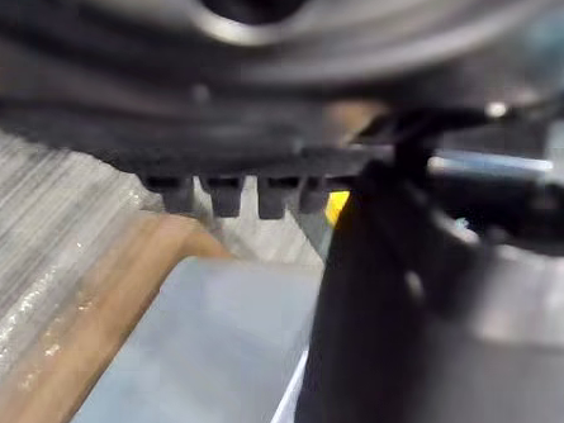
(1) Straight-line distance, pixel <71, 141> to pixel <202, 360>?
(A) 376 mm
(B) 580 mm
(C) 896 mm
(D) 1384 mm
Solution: (A) 376 mm
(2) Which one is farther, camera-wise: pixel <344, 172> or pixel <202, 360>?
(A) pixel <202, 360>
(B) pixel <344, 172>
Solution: (A) pixel <202, 360>
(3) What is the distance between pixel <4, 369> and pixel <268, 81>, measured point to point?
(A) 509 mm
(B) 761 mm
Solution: (B) 761 mm
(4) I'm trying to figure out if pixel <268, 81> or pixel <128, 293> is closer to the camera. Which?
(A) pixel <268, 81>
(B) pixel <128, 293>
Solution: (A) pixel <268, 81>
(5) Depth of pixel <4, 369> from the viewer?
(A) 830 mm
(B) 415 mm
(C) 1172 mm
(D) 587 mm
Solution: (D) 587 mm
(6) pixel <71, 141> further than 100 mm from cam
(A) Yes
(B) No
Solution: (B) No
